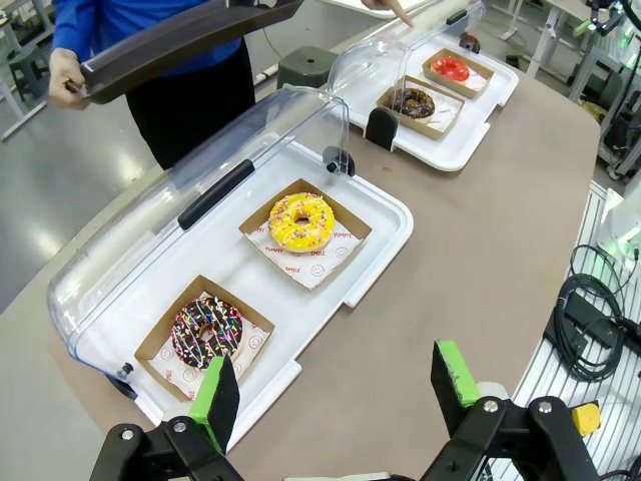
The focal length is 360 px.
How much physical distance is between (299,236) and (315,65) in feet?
4.628

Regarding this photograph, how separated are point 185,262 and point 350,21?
2.692 m

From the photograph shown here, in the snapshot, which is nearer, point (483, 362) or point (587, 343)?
point (483, 362)

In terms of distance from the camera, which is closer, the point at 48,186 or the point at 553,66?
the point at 48,186

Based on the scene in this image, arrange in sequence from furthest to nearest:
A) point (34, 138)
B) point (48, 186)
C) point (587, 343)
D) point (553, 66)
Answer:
point (553, 66), point (34, 138), point (48, 186), point (587, 343)

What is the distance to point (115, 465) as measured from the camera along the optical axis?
71 millimetres

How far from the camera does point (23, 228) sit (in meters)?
1.561

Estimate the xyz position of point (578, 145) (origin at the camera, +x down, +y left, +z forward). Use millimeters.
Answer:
(-231, -599, 666)

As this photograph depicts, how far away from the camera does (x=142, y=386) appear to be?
1.311ft

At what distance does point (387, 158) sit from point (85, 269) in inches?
19.57

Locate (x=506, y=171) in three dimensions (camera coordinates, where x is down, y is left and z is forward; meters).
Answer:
(-0.139, -0.351, 0.611)

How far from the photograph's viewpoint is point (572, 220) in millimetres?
561

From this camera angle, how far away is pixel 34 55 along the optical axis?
7.335 feet

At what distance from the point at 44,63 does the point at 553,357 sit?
395.7 centimetres

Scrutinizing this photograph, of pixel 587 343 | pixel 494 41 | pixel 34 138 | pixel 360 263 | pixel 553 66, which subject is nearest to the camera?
pixel 360 263

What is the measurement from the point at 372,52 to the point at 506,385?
53.2cm

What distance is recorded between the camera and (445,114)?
675 millimetres

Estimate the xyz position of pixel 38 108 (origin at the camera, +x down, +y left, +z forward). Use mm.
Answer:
(-1077, 2213, 2088)

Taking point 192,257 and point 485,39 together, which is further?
point 485,39

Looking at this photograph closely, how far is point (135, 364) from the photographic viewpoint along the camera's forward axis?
42.3 centimetres

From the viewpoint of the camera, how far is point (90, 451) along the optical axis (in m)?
1.010

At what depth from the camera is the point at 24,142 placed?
6.321 ft

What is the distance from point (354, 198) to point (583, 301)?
0.542m
